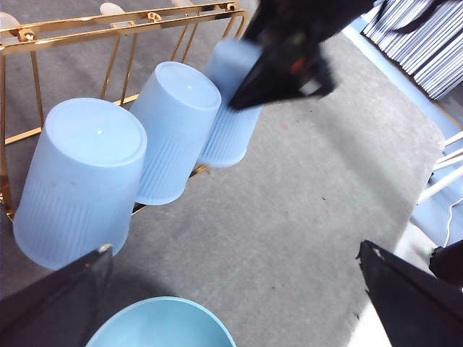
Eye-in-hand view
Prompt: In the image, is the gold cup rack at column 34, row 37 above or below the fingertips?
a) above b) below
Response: a

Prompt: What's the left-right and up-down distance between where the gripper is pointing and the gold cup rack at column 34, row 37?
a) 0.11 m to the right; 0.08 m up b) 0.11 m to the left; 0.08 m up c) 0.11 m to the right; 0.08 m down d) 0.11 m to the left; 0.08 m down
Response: b

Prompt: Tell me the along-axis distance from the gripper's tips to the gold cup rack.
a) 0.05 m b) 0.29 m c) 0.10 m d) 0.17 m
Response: c

